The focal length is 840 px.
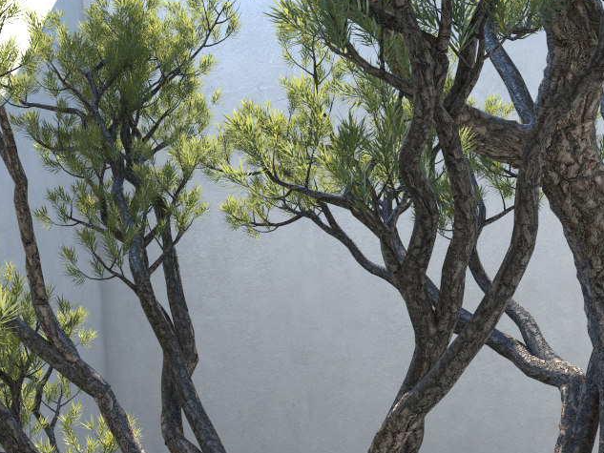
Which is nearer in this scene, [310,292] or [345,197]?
[345,197]

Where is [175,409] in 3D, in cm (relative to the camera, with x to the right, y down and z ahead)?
(-24, 35, 158)

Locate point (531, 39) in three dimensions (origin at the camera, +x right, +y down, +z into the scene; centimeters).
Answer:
(113, -92, 424)

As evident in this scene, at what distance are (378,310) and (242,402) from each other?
0.84m

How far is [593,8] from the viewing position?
1233 millimetres

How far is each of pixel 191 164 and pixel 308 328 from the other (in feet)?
8.36

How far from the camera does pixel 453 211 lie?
1825mm

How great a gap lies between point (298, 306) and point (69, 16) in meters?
1.81

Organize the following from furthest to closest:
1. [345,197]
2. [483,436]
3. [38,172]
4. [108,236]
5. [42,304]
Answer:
[483,436], [38,172], [108,236], [42,304], [345,197]

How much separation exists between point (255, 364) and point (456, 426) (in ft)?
3.47

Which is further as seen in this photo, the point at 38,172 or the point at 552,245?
the point at 552,245

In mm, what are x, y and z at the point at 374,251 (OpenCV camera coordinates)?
(365, 126, 4256)

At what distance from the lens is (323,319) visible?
4.26 meters

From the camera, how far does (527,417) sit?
4194 mm

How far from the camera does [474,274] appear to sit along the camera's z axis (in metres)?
1.93

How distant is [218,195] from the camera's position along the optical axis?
4304mm

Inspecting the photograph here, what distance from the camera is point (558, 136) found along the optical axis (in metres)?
1.33

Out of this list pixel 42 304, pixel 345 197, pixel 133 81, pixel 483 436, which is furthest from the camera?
pixel 483 436

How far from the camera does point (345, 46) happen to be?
795 millimetres

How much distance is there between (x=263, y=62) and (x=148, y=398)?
1815 millimetres

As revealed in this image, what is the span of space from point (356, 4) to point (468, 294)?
355cm

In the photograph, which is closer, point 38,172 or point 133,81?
point 133,81

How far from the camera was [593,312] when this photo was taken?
1.39m
